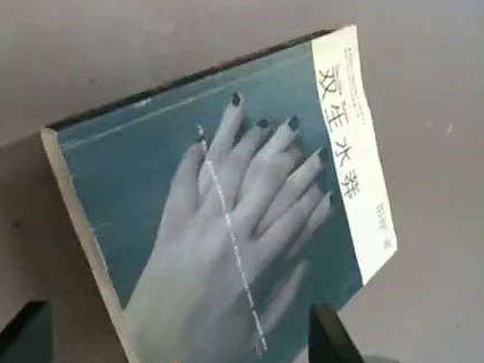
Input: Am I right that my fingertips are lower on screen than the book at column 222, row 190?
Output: Yes.
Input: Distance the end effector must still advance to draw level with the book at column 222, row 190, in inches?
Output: Looks like 2.3 in.
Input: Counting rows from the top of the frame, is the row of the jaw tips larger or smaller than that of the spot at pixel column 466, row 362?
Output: The row number is smaller for the jaw tips.
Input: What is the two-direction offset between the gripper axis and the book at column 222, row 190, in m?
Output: Go 0.015 m right and 0.033 m up.
